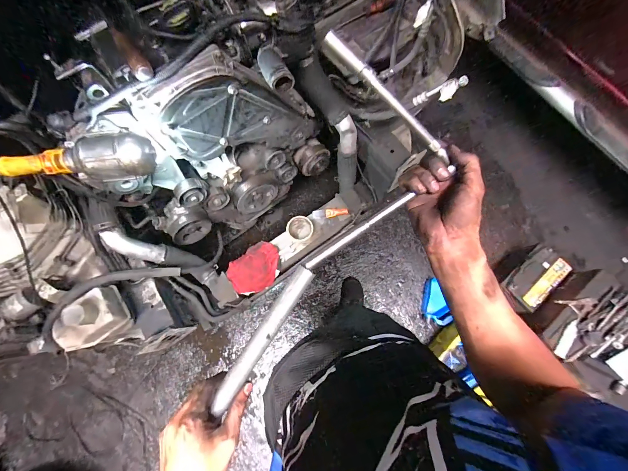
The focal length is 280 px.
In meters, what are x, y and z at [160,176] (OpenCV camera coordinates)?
(-0.386, -0.150, 0.698)

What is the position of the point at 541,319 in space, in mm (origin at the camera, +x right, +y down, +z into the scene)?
(992, 366, 1204)

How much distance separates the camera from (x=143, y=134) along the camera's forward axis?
60.9cm

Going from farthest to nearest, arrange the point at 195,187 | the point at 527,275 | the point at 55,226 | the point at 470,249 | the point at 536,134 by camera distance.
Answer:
1. the point at 536,134
2. the point at 527,275
3. the point at 55,226
4. the point at 195,187
5. the point at 470,249

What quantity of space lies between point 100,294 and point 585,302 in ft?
5.539

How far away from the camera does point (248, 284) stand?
922mm

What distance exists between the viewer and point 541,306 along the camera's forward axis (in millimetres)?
1204

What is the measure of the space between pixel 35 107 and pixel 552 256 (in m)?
1.947

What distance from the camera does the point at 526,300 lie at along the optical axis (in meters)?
1.262

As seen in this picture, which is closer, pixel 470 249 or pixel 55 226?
pixel 470 249

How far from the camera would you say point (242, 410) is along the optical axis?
1.160 feet

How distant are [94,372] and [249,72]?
158.8 centimetres

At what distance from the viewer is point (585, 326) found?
1.091 metres

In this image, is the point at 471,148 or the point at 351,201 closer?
the point at 351,201

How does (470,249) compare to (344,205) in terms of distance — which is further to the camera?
(344,205)

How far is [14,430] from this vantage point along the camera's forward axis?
4.114 ft

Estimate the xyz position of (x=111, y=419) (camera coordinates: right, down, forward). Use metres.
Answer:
(-0.940, 0.850, 1.279)

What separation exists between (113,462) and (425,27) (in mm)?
2000

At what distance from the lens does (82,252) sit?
855 mm

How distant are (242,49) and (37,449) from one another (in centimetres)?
188.9

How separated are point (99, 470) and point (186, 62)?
1.726m

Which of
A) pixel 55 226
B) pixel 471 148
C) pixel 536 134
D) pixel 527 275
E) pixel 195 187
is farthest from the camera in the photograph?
pixel 471 148

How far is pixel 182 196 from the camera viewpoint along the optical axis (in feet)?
2.384
